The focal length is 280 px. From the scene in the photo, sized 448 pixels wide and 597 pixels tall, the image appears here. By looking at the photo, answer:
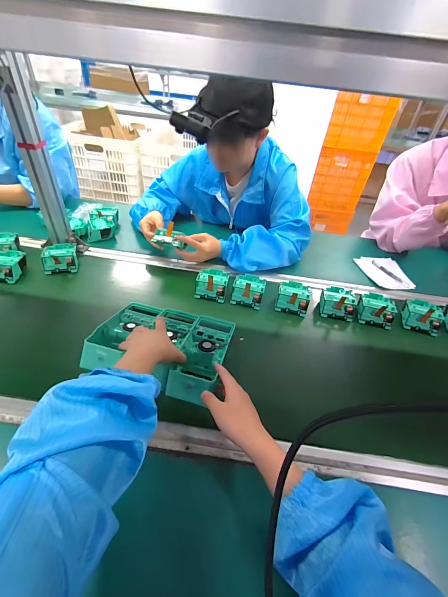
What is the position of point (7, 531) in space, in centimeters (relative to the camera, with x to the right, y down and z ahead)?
(-13.8, 14.9, 17.9)

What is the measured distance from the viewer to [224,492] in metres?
0.371

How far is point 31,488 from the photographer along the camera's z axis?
206 mm

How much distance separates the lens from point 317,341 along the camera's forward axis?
59.3 cm

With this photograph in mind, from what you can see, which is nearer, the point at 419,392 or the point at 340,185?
the point at 419,392

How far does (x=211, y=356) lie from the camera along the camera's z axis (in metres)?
0.520

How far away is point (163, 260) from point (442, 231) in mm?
749

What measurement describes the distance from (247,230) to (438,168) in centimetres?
60.5

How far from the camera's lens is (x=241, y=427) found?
356mm

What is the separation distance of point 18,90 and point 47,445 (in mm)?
648

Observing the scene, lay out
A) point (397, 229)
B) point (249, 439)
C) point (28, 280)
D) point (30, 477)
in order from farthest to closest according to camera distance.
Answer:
1. point (397, 229)
2. point (28, 280)
3. point (249, 439)
4. point (30, 477)

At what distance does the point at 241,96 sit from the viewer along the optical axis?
599 millimetres

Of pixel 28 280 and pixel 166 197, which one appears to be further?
pixel 166 197

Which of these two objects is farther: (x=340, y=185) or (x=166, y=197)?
(x=340, y=185)

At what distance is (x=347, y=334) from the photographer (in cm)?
62.1

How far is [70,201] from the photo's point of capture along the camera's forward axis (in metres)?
1.011

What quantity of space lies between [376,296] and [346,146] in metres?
1.390

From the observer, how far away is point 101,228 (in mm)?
789

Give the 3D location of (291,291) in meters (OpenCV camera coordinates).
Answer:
(0.158, -0.017, 0.657)

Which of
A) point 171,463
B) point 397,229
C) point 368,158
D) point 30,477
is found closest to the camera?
point 30,477

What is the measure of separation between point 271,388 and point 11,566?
0.512 metres

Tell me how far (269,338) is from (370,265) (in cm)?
42.8

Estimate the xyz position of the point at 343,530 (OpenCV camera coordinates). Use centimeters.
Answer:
(12.1, 23.5, 28.4)
